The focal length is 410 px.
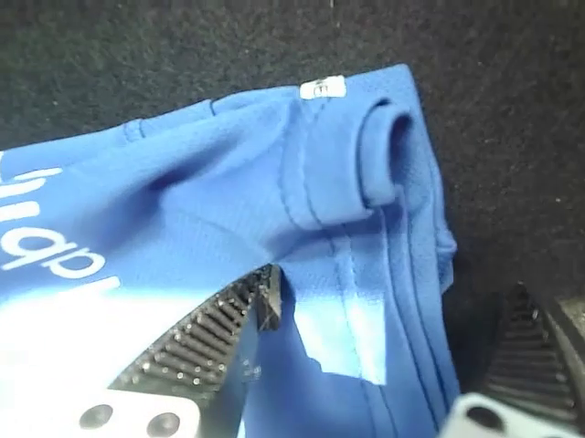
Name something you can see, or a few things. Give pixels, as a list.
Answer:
- collar (389,155)
- small white label (324,88)

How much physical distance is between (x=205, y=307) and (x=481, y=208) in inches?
3.35

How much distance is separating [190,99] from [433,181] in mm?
78

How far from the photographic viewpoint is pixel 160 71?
0.432 feet

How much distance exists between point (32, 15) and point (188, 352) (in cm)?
12.1

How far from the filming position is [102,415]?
75 mm

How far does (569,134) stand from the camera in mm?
116

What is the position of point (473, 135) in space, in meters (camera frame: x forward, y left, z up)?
(0.120, -0.053, 0.022)

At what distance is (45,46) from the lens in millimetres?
137

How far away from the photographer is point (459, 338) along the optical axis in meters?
0.128

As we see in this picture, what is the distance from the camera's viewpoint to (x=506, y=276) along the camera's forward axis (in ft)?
0.422

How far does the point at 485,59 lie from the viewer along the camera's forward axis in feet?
0.377

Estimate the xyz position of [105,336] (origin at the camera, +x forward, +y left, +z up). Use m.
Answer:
(0.132, 0.058, -0.039)

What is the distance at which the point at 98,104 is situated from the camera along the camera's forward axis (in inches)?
5.44

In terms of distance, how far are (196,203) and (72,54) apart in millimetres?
66
